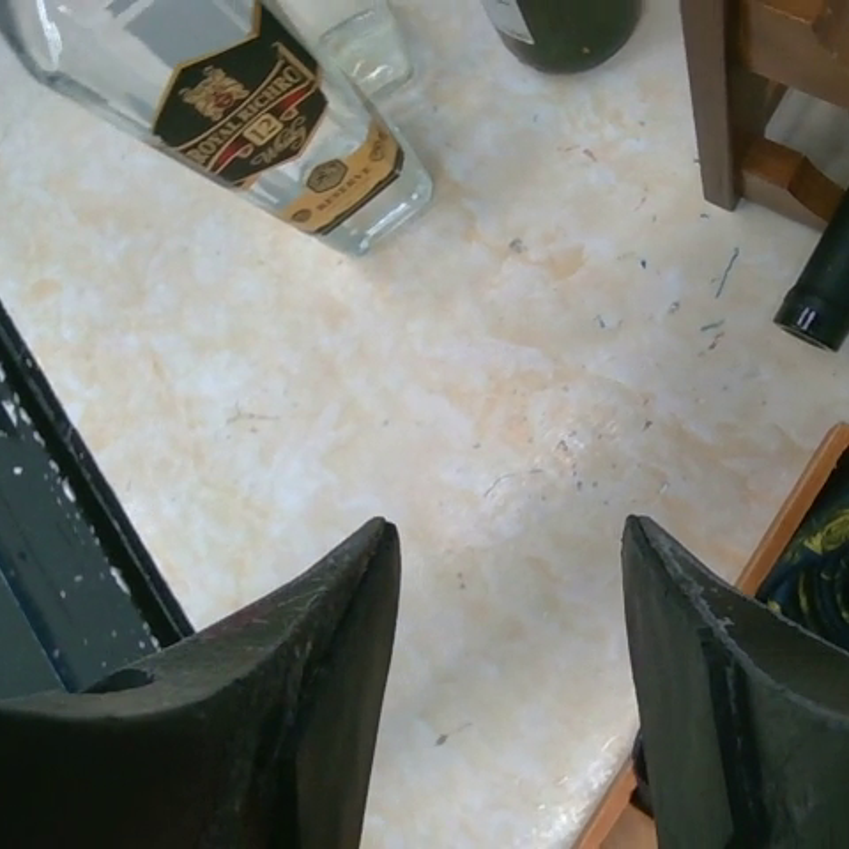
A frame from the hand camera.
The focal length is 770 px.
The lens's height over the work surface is 358 millimetres.
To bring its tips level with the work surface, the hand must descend 213 millimetres.
